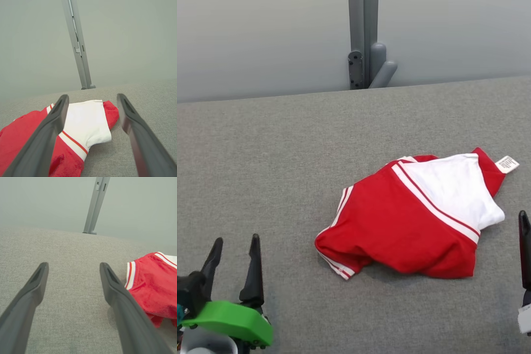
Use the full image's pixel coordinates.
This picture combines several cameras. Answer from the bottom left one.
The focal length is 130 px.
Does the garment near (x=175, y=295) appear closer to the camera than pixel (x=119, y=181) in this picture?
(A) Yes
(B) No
(A) Yes
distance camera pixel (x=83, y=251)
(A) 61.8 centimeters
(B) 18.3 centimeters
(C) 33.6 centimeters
(C) 33.6 centimeters
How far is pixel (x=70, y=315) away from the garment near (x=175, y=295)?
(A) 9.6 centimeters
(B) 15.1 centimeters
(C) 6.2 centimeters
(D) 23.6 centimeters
(B) 15.1 centimeters
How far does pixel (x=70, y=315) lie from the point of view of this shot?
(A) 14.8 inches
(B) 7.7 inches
(B) 7.7 inches
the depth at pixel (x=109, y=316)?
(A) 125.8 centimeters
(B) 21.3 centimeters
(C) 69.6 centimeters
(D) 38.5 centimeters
(B) 21.3 centimeters
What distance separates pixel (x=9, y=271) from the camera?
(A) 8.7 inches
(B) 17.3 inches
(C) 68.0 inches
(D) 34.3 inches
(A) 8.7 inches
